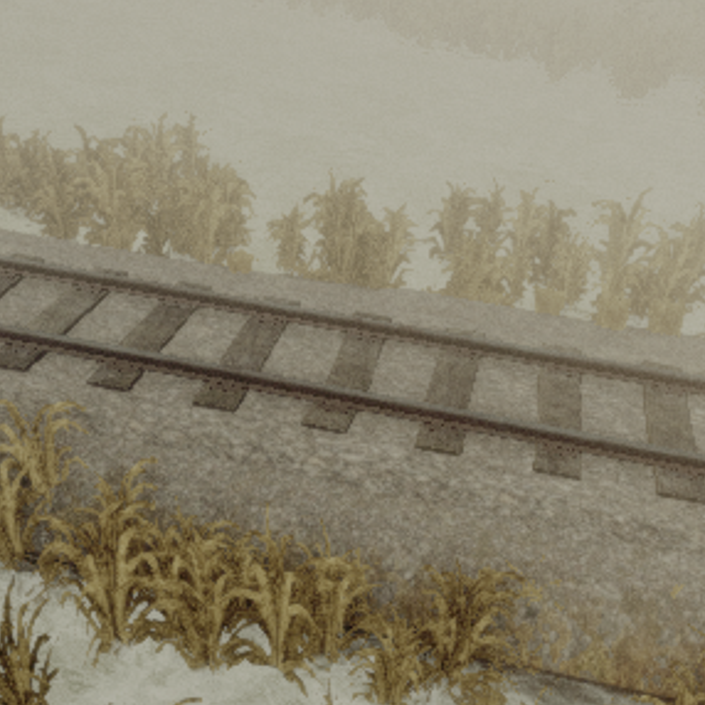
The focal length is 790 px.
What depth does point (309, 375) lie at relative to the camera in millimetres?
9133

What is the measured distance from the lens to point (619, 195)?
17633 mm

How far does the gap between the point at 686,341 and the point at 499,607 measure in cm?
589

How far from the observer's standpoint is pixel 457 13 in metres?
26.9

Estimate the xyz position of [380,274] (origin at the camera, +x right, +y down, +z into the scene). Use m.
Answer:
(0.45, -1.16, 12.25)

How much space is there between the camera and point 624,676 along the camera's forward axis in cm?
661

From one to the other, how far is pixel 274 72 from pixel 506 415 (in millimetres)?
19477

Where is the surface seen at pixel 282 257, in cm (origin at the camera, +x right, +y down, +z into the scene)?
(-115, -153, 1323)

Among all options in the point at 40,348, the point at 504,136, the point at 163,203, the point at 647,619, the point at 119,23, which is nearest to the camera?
the point at 647,619

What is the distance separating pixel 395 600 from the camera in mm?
6982

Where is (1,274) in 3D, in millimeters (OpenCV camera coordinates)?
(-4633, -991, 10586)

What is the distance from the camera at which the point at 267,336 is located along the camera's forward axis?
9705 mm

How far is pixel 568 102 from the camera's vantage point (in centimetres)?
2358

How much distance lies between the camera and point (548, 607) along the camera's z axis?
6806mm

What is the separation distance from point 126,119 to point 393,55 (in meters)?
11.0

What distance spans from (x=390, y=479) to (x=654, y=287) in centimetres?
615

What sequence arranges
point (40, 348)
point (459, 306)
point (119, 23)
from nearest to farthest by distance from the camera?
point (40, 348) → point (459, 306) → point (119, 23)

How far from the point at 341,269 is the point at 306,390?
3.91m

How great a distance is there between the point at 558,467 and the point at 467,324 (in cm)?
299

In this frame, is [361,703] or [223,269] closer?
[361,703]

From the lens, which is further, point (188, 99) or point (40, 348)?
point (188, 99)

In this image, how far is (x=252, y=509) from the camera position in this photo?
7.46m

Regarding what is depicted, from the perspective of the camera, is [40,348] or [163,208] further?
[163,208]
